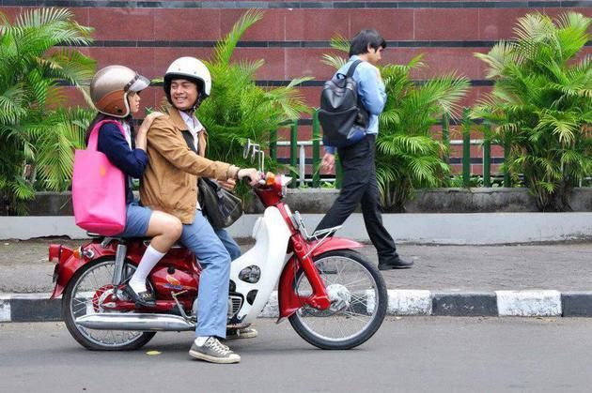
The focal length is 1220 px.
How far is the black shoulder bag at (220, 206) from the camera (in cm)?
661.7
